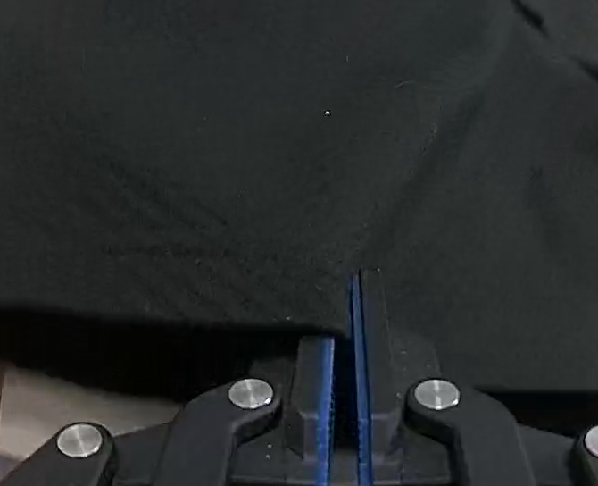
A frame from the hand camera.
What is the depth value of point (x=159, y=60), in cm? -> 20.2 centimetres
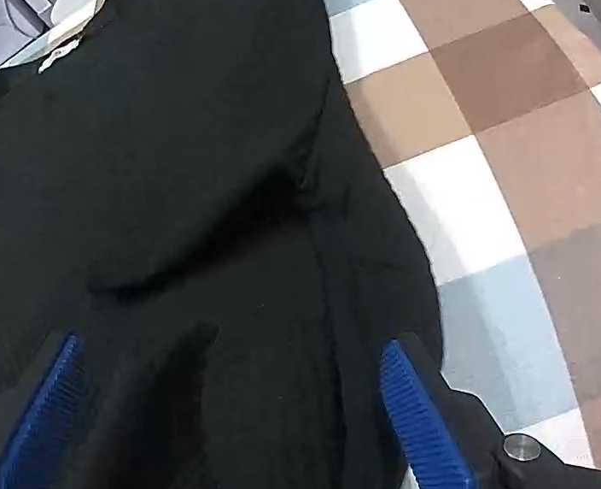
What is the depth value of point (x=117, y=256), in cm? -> 27.4 centimetres
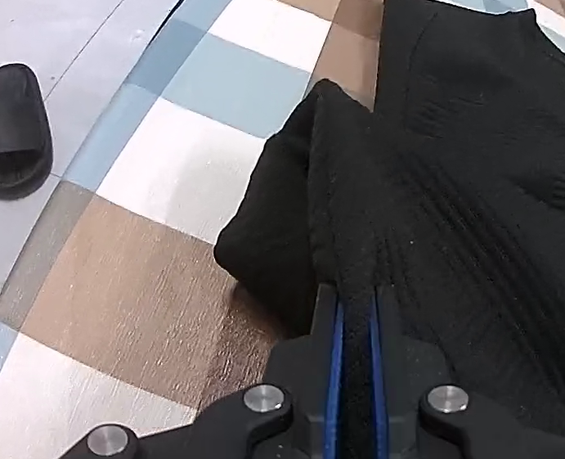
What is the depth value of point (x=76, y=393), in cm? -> 16.8 centimetres
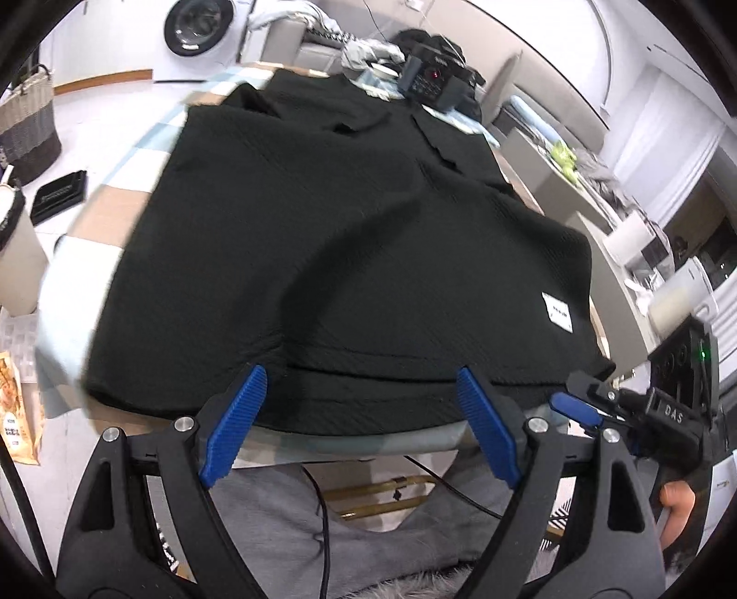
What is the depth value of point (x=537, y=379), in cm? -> 22.7 centimetres
